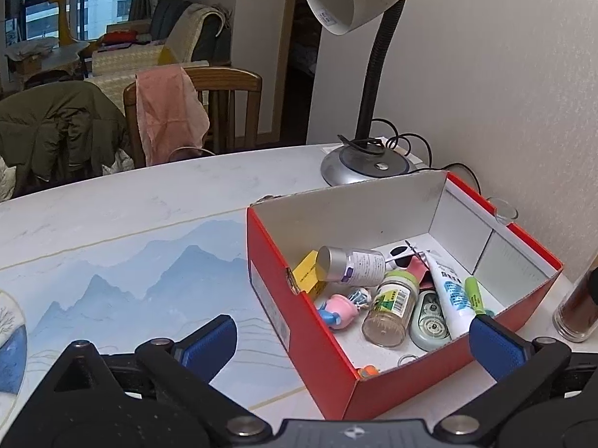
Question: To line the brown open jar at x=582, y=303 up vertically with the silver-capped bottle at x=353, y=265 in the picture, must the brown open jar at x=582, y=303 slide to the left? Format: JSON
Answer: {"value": "yes"}

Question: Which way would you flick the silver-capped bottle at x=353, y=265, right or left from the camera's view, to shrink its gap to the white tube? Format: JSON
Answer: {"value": "right"}

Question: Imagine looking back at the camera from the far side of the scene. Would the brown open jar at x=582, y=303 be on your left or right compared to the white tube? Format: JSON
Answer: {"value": "left"}

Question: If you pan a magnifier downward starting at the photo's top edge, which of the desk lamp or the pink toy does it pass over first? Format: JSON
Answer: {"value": "the desk lamp"}

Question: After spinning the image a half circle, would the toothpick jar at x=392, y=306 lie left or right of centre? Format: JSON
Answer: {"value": "left"}

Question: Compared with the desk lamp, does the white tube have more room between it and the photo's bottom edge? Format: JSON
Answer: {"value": "no"}

